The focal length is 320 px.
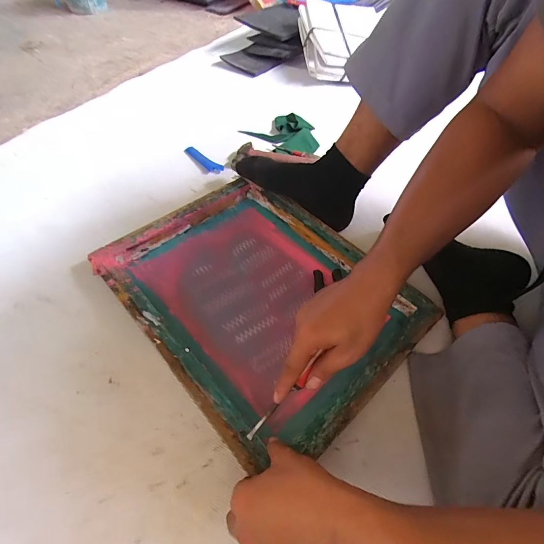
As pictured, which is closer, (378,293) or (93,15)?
(378,293)

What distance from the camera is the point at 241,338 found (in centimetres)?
48.8

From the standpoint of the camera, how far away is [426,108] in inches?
18.22

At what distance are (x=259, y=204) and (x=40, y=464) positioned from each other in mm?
526

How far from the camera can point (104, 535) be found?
1.105 feet

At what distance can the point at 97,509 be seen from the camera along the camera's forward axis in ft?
1.151

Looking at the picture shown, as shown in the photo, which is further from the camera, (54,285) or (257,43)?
(257,43)

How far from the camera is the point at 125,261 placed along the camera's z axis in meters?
0.558

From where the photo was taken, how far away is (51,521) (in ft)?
1.120

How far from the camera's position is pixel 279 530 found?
26.8 cm

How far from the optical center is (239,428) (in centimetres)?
38.1

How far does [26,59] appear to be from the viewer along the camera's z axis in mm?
1047

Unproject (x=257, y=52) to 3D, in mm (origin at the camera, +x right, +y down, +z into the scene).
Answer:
(-43, -668, 997)

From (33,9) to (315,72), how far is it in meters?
1.235

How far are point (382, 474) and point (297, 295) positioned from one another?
0.266m

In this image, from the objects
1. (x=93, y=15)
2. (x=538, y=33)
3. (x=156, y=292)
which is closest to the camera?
(x=538, y=33)

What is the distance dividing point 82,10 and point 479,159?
5.202 feet

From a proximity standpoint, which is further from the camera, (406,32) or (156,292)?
(156,292)

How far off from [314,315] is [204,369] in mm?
177

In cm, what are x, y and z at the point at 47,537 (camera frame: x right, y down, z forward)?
(-23.5, 27.8, 33.2)

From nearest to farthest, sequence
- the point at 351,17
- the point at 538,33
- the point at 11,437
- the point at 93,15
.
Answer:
the point at 538,33 → the point at 11,437 → the point at 351,17 → the point at 93,15

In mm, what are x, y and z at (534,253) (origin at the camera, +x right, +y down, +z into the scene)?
(377, -26, 469)

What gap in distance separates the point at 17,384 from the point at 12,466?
0.104 m
